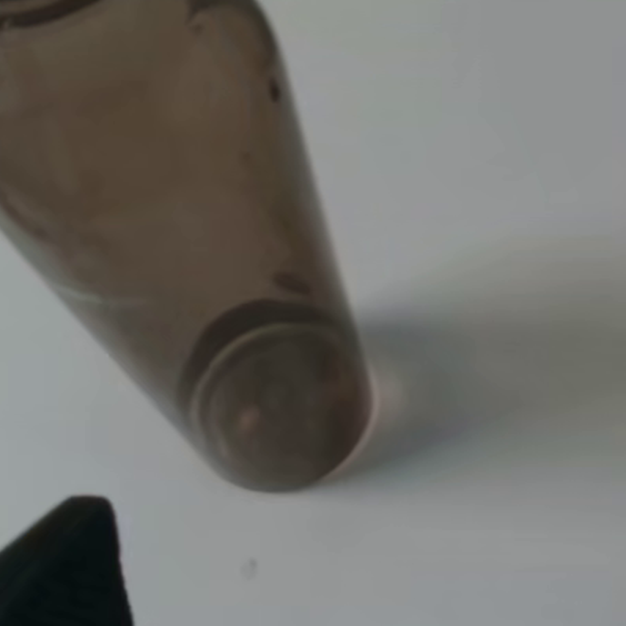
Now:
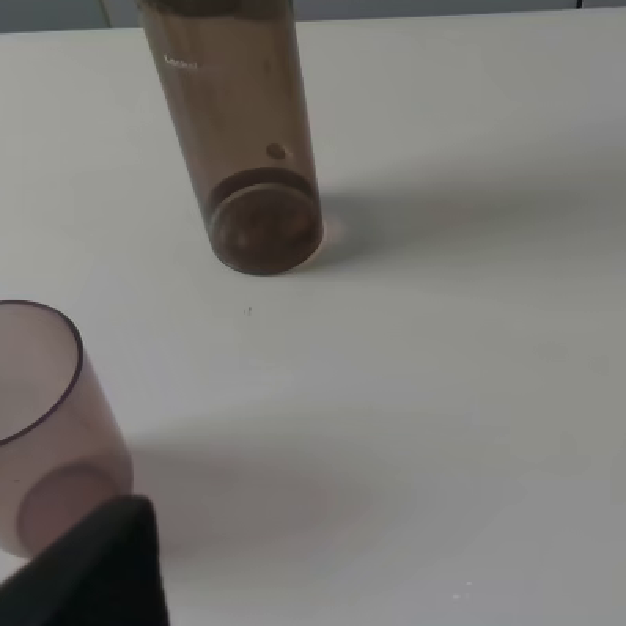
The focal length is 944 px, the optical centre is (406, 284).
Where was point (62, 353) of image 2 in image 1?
out of view
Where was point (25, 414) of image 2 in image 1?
out of view
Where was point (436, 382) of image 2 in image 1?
out of view
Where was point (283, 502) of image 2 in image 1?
out of view
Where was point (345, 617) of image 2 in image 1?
out of view
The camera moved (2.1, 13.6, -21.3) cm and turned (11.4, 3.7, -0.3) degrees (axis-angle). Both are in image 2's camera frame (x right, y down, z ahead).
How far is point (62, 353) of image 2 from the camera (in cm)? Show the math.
Match in image 1: out of view, so can't triangulate
Depth by eye ~ 37.6 cm
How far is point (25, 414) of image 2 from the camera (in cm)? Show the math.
Match in image 1: out of view, so can't triangulate
Depth by eye ~ 41.3 cm
